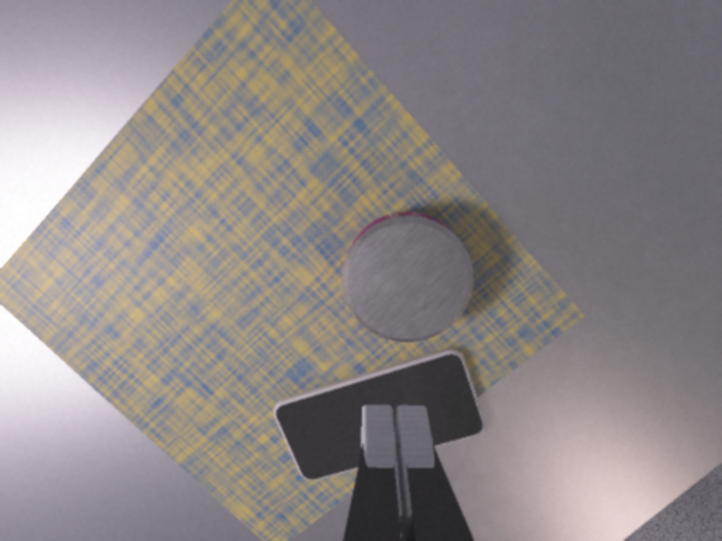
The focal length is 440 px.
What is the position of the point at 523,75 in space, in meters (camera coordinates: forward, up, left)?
(0.280, 0.125, -0.104)

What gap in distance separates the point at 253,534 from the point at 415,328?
0.24 meters

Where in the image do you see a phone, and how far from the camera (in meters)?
(336,410), 0.334 meters

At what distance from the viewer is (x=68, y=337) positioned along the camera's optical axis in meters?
0.34

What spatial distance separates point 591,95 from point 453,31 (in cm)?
9.8

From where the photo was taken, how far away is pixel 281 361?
1.101 feet

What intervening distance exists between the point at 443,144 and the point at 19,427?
0.41 m

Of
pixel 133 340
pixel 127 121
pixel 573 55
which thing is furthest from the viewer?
pixel 133 340

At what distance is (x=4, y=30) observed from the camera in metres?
0.29

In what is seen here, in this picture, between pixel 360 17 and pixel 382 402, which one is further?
pixel 382 402

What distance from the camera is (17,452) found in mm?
369

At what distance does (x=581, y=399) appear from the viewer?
33.0 centimetres

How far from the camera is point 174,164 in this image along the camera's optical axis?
305 millimetres

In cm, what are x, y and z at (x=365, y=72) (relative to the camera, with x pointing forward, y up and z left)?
(28.5, 12.9, -0.3)

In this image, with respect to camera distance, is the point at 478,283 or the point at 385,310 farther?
the point at 478,283

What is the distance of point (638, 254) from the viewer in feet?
0.99

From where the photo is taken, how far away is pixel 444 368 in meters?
0.32

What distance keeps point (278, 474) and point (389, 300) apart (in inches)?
7.38

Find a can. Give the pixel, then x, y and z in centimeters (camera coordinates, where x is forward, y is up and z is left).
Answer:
[406,276], at (27.9, -0.4, -2.9)
